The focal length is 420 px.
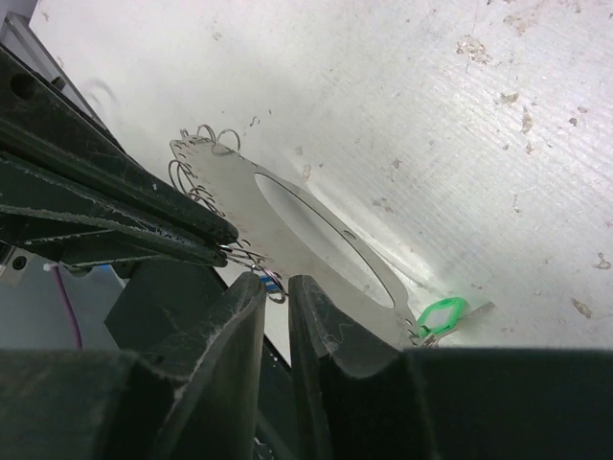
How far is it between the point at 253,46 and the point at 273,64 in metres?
0.026

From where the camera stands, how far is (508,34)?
22.8cm

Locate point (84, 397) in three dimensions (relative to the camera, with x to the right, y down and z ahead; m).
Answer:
(-0.017, 0.013, 0.032)

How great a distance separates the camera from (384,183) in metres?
0.261

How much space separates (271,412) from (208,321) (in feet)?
0.758

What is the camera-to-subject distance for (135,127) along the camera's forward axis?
15.01 inches

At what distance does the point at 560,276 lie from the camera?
215mm

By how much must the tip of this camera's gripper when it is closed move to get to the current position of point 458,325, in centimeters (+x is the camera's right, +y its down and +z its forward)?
(9.7, 3.6, 9.0)

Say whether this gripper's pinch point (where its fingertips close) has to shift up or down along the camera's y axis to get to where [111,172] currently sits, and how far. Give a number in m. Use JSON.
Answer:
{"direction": "up", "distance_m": 0.036}

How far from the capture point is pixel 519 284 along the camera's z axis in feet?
0.735

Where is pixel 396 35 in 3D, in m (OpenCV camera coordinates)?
(0.055, -0.120, 0.258)

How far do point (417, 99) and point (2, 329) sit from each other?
55.7cm

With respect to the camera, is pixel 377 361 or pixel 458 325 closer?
pixel 377 361

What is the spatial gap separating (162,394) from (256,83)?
0.976 feet

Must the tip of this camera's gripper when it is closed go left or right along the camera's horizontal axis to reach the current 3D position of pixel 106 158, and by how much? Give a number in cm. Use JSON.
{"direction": "left", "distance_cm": 5.2}

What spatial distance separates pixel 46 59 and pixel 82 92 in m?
0.085

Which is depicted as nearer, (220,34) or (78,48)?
(220,34)

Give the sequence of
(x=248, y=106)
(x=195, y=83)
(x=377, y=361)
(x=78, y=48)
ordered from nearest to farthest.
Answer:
(x=377, y=361)
(x=248, y=106)
(x=195, y=83)
(x=78, y=48)

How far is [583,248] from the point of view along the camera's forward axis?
210mm

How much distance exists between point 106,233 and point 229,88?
0.207 m

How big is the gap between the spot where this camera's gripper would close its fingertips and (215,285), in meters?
0.191

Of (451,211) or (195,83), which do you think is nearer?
(451,211)

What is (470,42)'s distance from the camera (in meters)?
0.237

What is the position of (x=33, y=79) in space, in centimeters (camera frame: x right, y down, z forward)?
(-8.3, -4.6, 12.1)

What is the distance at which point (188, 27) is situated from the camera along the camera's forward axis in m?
0.347

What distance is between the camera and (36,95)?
121 millimetres

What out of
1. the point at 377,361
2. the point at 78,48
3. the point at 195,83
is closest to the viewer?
the point at 377,361
